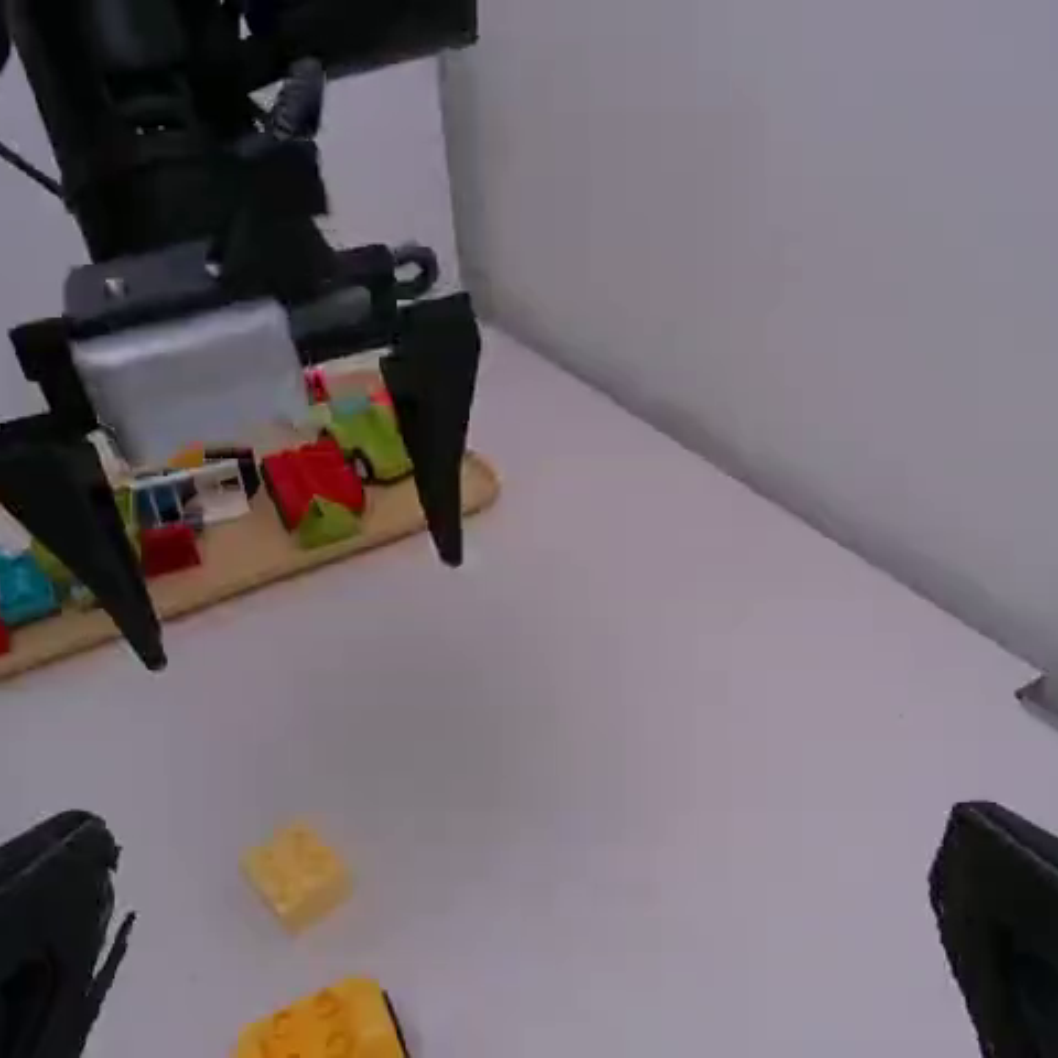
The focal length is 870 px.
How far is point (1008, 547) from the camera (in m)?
0.49
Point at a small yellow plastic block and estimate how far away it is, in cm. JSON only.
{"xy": [296, 871], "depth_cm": 37.2}
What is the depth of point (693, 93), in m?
0.59
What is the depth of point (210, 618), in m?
0.55
